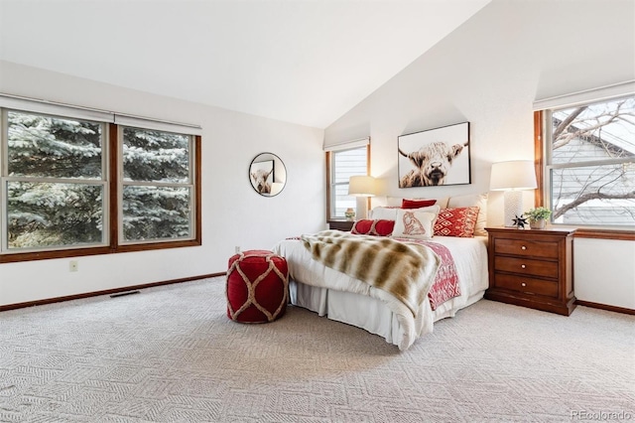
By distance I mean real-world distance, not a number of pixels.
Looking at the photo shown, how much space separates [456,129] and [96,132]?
4162 millimetres

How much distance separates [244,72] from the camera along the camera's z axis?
152 inches

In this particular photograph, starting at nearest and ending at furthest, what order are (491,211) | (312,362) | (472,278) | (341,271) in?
(312,362) < (341,271) < (472,278) < (491,211)

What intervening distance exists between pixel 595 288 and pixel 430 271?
196 centimetres

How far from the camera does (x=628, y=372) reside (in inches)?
71.6

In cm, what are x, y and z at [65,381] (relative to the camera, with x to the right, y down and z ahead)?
(-138, 94, 176)

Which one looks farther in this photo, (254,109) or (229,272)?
(254,109)

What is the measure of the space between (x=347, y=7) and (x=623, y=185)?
3091mm

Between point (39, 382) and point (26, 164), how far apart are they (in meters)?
2.38

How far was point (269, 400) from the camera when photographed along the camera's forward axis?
5.21 feet

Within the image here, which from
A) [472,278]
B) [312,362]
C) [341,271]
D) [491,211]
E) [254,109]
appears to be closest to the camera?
[312,362]

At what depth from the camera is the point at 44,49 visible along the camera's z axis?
9.64 ft

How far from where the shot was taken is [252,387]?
170 cm

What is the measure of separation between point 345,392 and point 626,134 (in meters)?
3.33

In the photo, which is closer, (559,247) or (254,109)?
(559,247)

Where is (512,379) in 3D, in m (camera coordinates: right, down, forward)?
(1.07, 0.93, 1.76)

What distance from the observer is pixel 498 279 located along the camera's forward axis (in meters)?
3.20

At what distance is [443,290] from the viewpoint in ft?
8.16

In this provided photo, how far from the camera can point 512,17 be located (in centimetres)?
343

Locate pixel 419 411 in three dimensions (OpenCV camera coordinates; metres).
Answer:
(0.48, 0.94, 1.50)

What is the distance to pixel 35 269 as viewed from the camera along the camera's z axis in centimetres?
313

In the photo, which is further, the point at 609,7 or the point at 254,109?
the point at 254,109

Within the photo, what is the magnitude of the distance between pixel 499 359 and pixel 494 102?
284 centimetres
